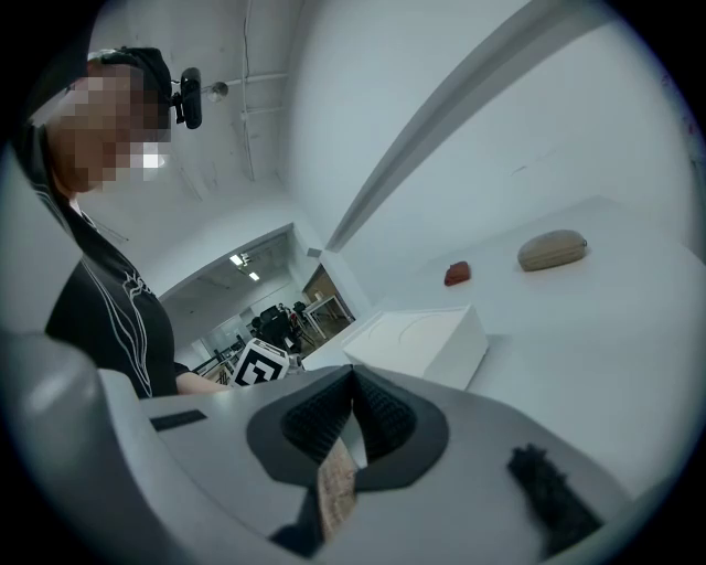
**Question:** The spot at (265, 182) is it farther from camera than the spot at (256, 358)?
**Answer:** Yes

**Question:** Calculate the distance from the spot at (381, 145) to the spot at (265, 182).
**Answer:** 2.10 m

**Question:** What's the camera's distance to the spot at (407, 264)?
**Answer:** 1.31 m

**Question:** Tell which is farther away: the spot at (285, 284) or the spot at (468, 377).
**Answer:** The spot at (285, 284)

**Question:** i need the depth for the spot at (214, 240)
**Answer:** 1.73 m

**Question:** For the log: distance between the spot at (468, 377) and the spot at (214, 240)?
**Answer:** 2.57 m

